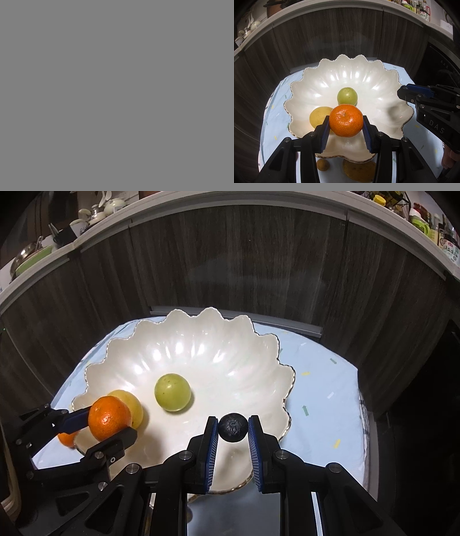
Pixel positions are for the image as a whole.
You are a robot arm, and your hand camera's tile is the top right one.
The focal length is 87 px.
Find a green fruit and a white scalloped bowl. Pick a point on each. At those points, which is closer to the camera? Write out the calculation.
Green fruit: pixel (347, 95), depth ≈ 18.6 cm
White scalloped bowl: pixel (375, 84), depth ≈ 24.6 cm
Comparison: 18.6 < 24.6
Closer to the camera: green fruit
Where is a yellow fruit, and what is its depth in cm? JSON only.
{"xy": [318, 116], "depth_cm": 14.4}
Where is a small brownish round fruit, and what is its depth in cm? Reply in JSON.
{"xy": [323, 164], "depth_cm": 11.9}
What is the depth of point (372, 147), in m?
0.06
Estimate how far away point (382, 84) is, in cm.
23.2
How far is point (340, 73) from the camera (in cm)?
26.7
